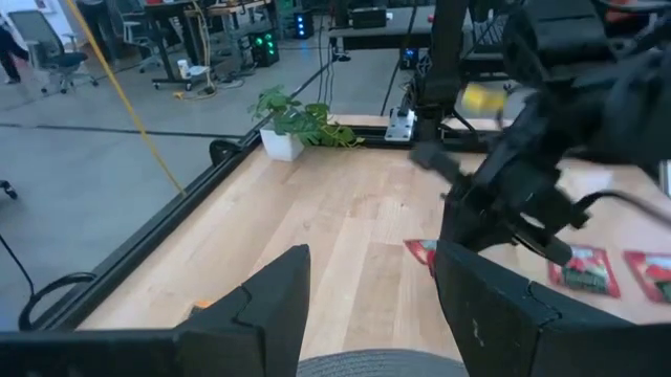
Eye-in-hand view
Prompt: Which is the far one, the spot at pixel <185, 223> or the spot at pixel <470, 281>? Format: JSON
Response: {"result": "spot at pixel <185, 223>"}

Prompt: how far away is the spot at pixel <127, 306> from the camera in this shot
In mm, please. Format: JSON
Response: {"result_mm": 402}

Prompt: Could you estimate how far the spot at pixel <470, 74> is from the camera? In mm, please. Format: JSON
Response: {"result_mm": 1081}

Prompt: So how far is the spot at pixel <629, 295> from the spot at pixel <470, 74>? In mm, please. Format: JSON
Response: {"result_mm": 874}

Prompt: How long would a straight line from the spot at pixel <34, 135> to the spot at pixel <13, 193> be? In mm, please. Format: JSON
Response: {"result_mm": 1342}

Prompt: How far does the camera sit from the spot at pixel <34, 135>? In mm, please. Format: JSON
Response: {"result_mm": 3321}

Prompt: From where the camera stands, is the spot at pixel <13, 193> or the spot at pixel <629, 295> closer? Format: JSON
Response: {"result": "spot at pixel <629, 295>"}

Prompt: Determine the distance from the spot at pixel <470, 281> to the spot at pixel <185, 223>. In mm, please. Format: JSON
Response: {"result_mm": 526}

